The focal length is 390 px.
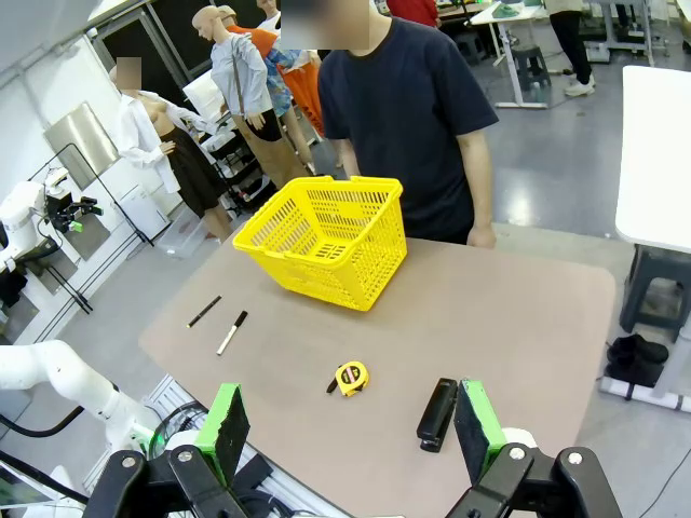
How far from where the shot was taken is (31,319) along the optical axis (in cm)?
319.1

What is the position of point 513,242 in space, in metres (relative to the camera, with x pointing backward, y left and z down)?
(-2.063, -0.942, -0.147)

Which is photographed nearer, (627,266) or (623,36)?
(627,266)

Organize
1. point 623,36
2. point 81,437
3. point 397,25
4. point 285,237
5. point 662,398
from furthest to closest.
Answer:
point 623,36, point 81,437, point 662,398, point 285,237, point 397,25

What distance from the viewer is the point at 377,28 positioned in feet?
2.46

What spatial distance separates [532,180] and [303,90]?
1.90 meters

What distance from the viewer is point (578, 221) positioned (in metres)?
1.98

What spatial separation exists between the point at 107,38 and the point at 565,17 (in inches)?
174.64

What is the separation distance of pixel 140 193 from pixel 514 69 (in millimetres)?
3907

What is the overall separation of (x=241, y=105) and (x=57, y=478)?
2062 millimetres

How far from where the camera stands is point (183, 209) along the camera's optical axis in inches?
155.94

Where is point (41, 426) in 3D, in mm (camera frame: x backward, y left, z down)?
(-2472, 2672, 1391)

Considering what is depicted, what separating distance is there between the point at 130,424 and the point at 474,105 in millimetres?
1212

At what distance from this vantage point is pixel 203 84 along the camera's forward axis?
2.83 metres

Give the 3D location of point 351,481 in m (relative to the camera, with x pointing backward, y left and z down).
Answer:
(-0.574, -0.009, 0.349)

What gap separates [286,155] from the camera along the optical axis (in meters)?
2.35

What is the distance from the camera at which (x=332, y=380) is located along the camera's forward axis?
740 mm

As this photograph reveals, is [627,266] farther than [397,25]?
Yes

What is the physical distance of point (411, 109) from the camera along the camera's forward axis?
839 mm

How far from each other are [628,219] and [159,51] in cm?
454.8

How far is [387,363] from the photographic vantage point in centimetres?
71.8

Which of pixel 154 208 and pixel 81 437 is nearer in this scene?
pixel 81 437

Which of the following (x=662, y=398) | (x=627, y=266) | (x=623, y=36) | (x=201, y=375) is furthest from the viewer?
(x=623, y=36)
